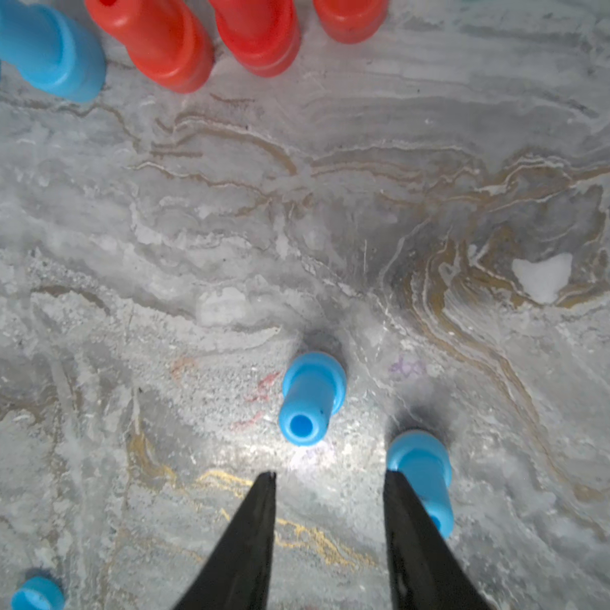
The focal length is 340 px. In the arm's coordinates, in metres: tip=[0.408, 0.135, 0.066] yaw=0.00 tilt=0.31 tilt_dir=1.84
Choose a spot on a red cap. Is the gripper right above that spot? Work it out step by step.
Red cap: pixel (257, 26)
Where the gripper would land: (346, 400)
Offset right in the image ≈ -0.027 m
Offset up in the image ≈ 0.125 m
Image right, in the arm's axes = (cos(yaw), sin(yaw)) = (cos(0.00), sin(0.00)) = (1.000, 0.000)
Image up, in the arm's axes = (-sin(yaw), cos(yaw)) = (0.000, 1.000)
Move = offset right × image right + offset up × image up = -0.027 × (1.000, 0.000) + 0.125 × (0.000, 1.000) = (-0.027, 0.125) m
New position = tip + move = (0.408, 0.135) + (-0.027, 0.125) = (0.381, 0.260) m
Length of the move = √((-0.027)² + 0.125²) = 0.128 m
Lined up (within 0.02 m)? 0.128 ≥ 0.02, so no
